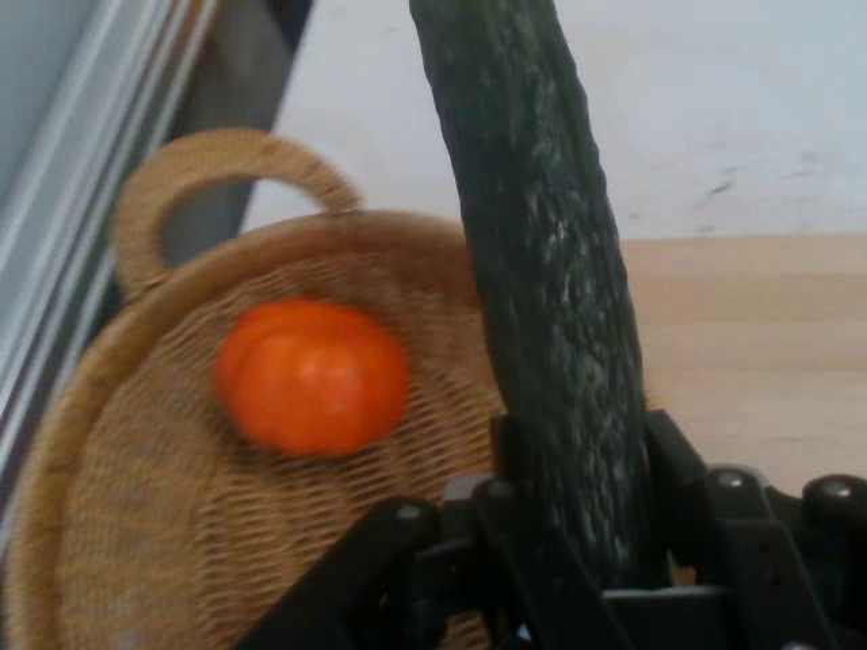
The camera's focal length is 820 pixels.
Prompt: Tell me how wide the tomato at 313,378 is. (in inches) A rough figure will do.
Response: The true width of the tomato at 313,378 is 3 inches.

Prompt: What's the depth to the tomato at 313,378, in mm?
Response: From the lens, the tomato at 313,378 is about 318 millimeters away.

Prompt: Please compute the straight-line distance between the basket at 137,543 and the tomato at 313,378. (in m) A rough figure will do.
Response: Straight-line distance, the basket at 137,543 to the tomato at 313,378: 0.12 meters.

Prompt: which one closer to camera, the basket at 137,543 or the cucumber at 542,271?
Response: Between the basket at 137,543 and the cucumber at 542,271, the lens is nearest to the cucumber.

